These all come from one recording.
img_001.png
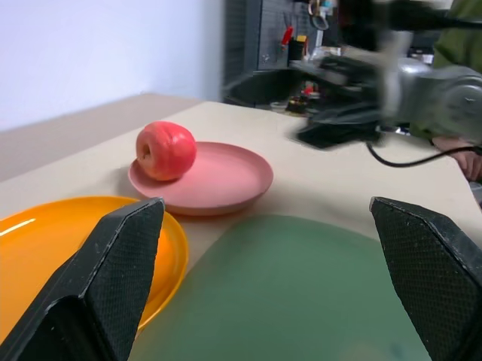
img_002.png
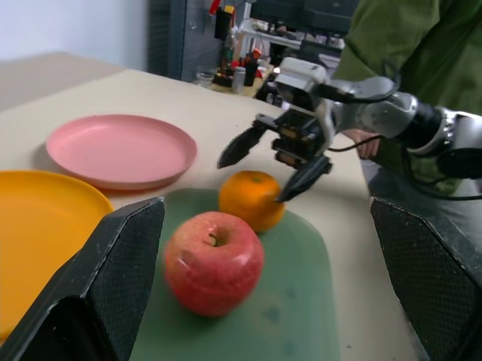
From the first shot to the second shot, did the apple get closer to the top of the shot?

no

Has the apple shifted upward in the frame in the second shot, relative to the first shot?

no

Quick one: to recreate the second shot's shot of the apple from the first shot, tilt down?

no

